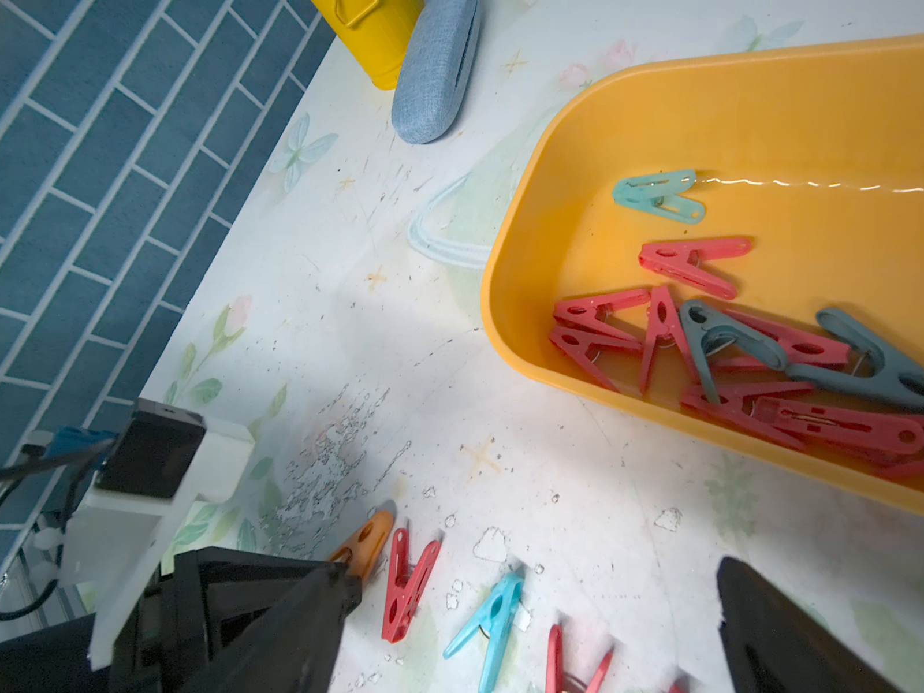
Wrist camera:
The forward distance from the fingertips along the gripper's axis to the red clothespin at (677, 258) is 158 millimeters.
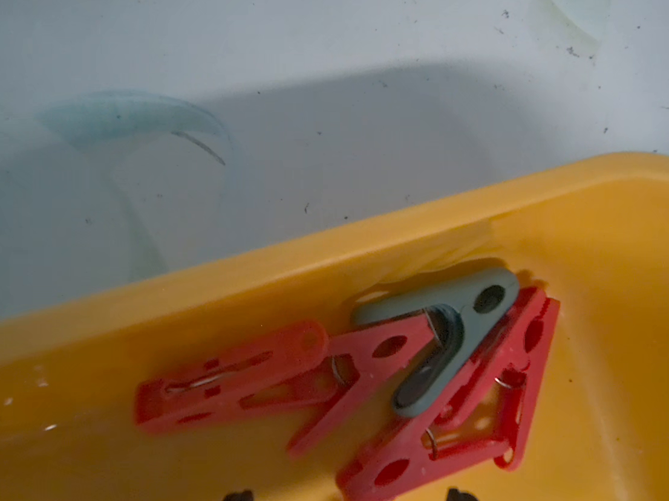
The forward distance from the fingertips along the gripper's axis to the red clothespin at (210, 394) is 24 millimeters.
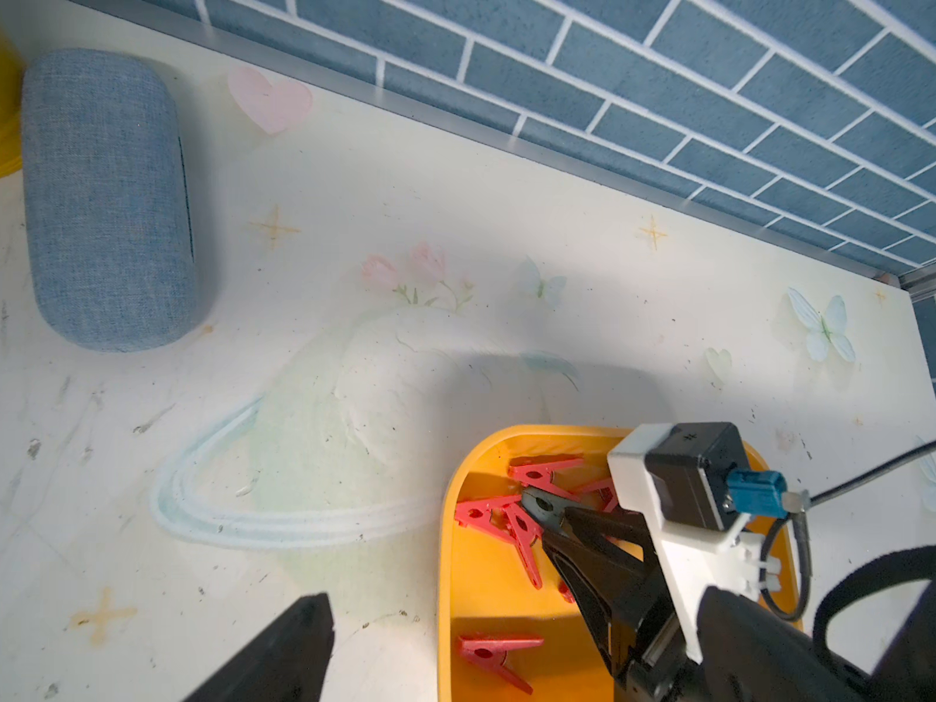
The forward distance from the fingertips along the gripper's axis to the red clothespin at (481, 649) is 83 millimeters.
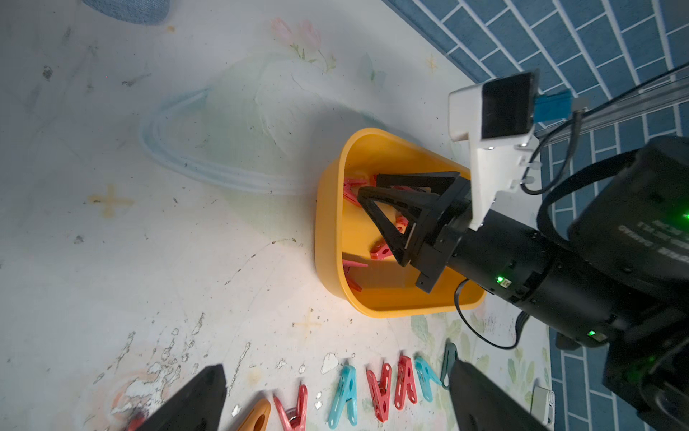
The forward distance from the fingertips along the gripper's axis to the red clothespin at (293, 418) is 64 millimeters.
